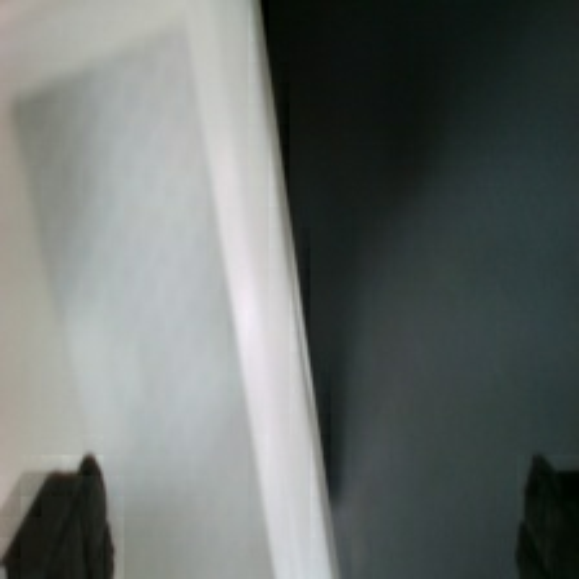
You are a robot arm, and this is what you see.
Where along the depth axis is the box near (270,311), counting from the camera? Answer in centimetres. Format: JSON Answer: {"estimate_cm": 13.5}
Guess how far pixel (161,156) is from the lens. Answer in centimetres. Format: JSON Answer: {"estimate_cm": 12.8}
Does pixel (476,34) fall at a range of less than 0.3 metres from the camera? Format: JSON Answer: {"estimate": true}
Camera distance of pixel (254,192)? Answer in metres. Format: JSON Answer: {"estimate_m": 0.127}
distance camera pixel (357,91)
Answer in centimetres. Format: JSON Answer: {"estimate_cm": 11.6}
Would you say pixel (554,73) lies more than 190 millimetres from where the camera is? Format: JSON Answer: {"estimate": false}
